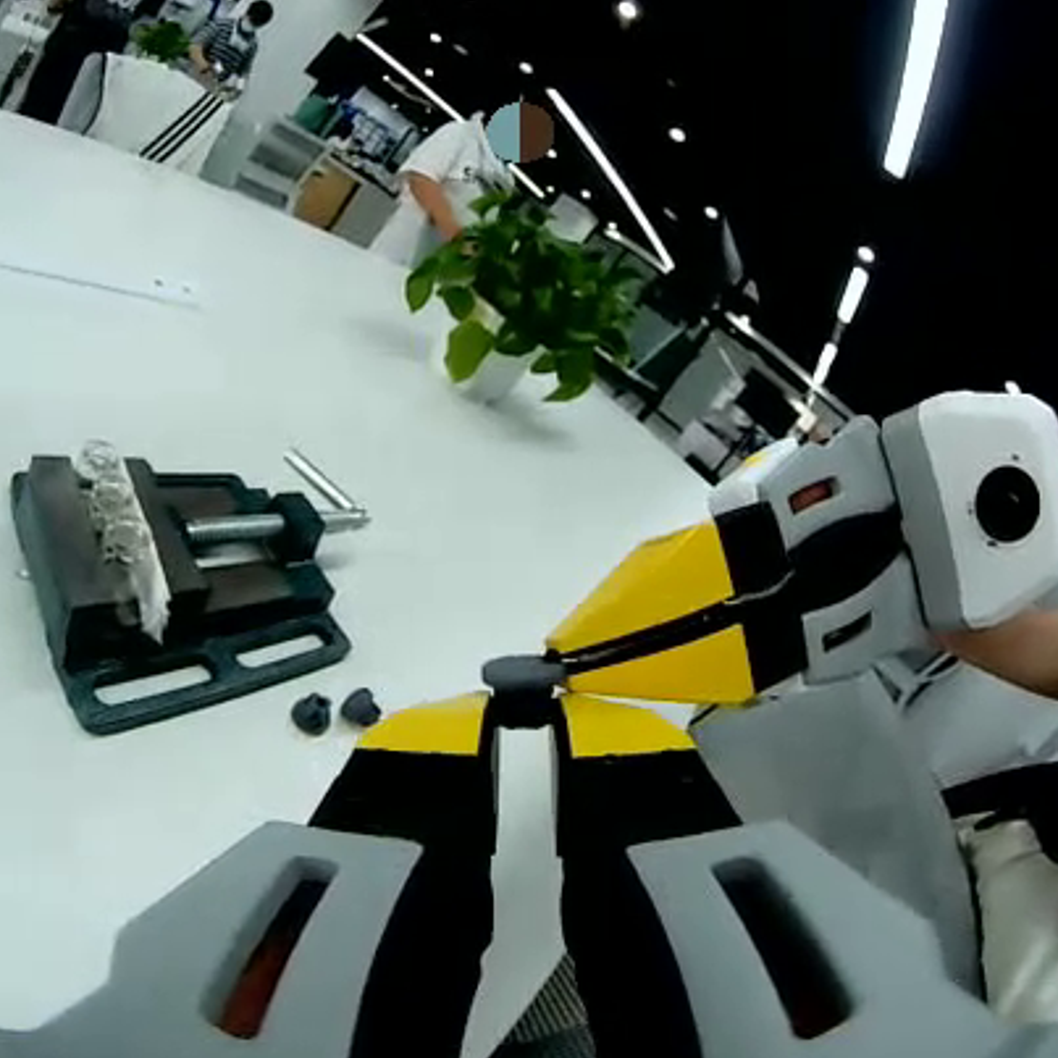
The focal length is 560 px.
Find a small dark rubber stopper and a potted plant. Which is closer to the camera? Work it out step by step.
Small dark rubber stopper: pixel (311, 712), depth ≈ 21.6 cm
Potted plant: pixel (536, 300), depth ≈ 77.1 cm
Compare the depths: 21.6 < 77.1
Closer to the camera: small dark rubber stopper
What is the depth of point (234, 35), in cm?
261.6
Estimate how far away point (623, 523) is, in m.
0.824
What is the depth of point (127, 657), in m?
0.172
